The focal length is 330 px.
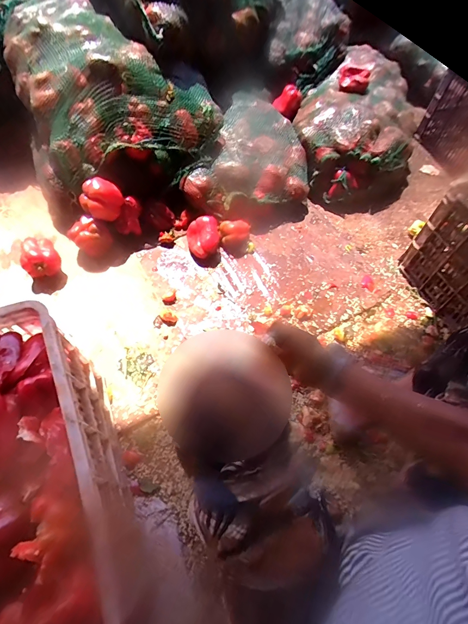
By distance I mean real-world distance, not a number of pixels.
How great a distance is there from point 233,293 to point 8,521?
702 millimetres

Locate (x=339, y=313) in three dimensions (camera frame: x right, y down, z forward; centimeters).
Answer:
(30.4, 0.5, 96.0)

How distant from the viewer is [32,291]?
3.025ft

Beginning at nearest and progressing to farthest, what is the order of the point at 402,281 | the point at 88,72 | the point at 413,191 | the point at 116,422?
the point at 116,422 < the point at 88,72 < the point at 402,281 < the point at 413,191

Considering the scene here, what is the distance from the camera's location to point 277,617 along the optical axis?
330 millimetres

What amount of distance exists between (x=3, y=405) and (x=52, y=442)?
9.2 centimetres

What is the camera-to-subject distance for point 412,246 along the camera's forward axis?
103.1 centimetres

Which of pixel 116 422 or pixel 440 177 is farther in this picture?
pixel 440 177

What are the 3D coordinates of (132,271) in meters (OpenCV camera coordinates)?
(-0.302, -0.121, 0.997)

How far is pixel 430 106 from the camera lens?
139.9 centimetres

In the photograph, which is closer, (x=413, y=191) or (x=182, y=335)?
(x=182, y=335)

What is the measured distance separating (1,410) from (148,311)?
1.645 ft

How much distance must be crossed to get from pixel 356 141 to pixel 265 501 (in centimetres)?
116.0

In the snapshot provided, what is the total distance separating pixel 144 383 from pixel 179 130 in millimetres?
716

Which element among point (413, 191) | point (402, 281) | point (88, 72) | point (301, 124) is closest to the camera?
point (88, 72)

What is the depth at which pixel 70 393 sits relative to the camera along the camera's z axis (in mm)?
488

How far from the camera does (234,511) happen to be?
0.323m

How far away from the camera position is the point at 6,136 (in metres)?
1.125

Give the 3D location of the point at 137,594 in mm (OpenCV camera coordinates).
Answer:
(-169, 494, 585)

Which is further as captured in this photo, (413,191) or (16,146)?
(413,191)

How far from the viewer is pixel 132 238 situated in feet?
3.335

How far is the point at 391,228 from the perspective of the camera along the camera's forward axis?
1.199 meters

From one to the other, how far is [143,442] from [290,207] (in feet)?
2.772
